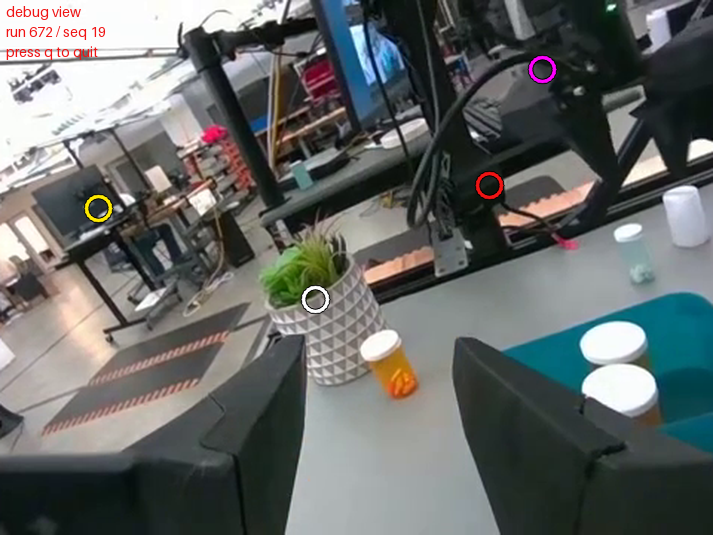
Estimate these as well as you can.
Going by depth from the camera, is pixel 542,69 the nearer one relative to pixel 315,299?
Yes.
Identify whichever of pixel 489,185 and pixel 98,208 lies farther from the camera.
Pixel 98,208.
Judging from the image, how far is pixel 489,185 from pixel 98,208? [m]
3.722 m.
